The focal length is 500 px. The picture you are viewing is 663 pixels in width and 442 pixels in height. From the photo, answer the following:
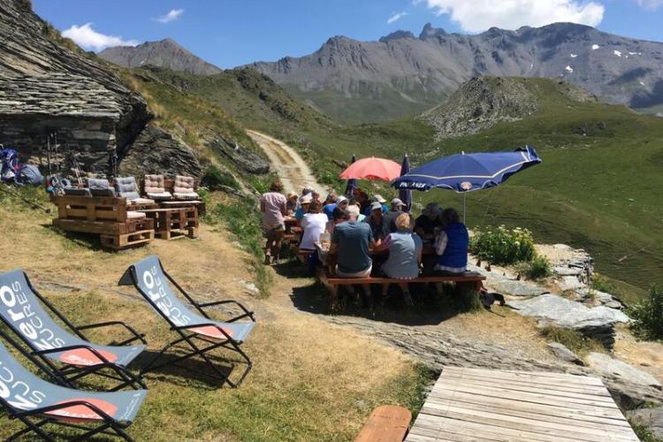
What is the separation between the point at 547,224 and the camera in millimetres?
30109

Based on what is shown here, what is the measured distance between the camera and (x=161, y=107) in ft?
76.2

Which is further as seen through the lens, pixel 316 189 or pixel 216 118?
pixel 216 118

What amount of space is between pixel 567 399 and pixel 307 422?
2598mm

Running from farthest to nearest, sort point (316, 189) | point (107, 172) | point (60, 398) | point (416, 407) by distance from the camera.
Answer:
1. point (316, 189)
2. point (107, 172)
3. point (416, 407)
4. point (60, 398)

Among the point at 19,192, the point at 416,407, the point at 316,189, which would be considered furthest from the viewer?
the point at 316,189

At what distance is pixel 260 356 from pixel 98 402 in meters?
2.58

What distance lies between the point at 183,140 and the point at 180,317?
16004mm

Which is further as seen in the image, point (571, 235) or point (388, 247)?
point (571, 235)

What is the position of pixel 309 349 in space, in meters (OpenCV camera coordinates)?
(-0.29, 1.73, 6.73)

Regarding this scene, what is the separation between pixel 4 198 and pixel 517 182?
44107 mm

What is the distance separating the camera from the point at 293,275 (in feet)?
37.8

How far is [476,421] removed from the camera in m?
4.50

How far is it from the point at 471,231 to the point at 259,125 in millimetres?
50634

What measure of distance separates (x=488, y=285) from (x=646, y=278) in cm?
1660

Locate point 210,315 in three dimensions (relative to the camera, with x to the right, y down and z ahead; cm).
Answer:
(-178, 139, 738)

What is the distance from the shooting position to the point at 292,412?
17.0ft

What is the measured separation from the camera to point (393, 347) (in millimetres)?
7055

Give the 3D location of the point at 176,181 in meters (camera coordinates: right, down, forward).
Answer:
(-4.19, -1.06, 13.52)

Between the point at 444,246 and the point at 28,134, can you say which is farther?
the point at 28,134

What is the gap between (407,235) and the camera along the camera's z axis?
29.8 ft

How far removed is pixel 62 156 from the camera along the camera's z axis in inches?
553

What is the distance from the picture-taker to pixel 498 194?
35500mm
